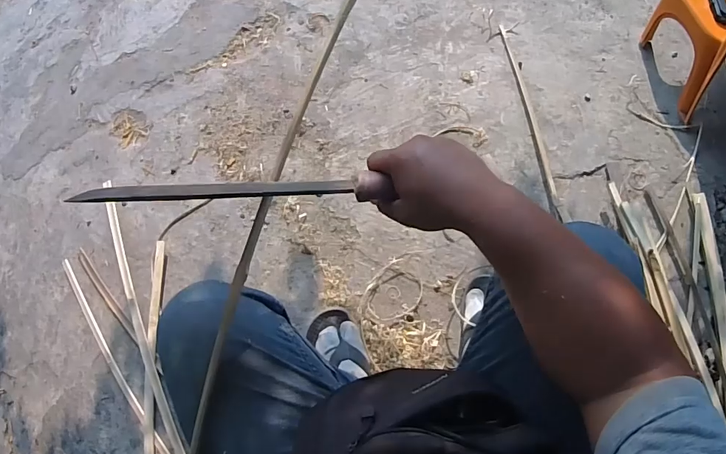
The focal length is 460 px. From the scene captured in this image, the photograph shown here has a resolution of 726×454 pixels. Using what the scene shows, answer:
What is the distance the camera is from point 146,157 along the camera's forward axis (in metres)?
0.991

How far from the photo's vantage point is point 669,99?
2.894ft

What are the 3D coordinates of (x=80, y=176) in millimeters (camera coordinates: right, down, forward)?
(-720, -110, 987)

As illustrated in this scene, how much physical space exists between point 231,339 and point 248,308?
47 mm

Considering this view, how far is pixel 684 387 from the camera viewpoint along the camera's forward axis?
0.266 metres

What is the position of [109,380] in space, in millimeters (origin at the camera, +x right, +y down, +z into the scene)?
(-530, 329, 802)

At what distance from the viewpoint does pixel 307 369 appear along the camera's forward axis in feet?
1.578

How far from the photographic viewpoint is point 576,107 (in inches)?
35.80

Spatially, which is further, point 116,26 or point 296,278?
point 116,26

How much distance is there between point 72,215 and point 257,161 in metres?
0.496

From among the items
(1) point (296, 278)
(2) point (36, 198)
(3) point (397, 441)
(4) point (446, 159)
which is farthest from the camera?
(2) point (36, 198)

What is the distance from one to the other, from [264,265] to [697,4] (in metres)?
1.118

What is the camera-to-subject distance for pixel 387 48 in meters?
1.033

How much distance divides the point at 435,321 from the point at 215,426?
48.9cm

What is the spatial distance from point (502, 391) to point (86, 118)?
3.874 feet

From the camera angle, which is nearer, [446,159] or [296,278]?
[446,159]

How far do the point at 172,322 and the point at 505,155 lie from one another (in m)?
0.709

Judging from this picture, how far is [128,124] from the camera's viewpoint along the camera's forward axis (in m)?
1.032

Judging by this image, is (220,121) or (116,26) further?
(116,26)

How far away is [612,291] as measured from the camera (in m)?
0.313

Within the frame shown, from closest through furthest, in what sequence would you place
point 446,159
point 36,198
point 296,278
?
point 446,159, point 296,278, point 36,198

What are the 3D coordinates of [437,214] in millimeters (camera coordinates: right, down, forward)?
(65, -11, 396)

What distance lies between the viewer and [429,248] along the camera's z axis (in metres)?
0.860
